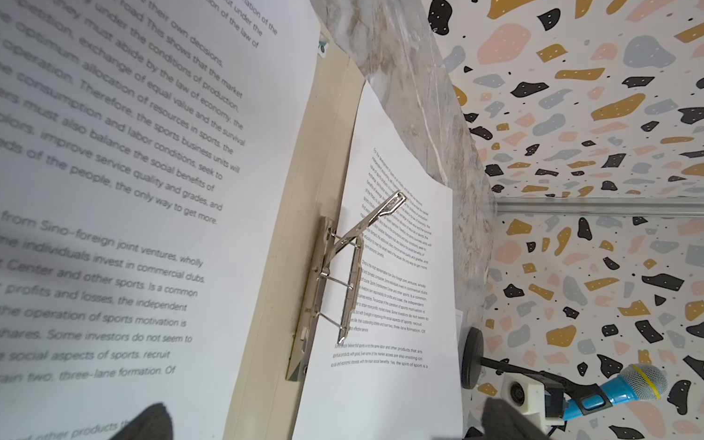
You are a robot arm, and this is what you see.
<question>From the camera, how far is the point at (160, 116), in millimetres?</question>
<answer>About 121 millimetres.</answer>
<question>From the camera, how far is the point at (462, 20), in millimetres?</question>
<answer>About 388 millimetres.</answer>
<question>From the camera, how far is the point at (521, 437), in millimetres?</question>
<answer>About 75 millimetres.</answer>
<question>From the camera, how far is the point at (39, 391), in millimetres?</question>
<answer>About 90 millimetres.</answer>
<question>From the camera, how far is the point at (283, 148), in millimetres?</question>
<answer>About 177 millimetres.</answer>
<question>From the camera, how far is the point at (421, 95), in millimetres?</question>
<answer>About 351 millimetres.</answer>
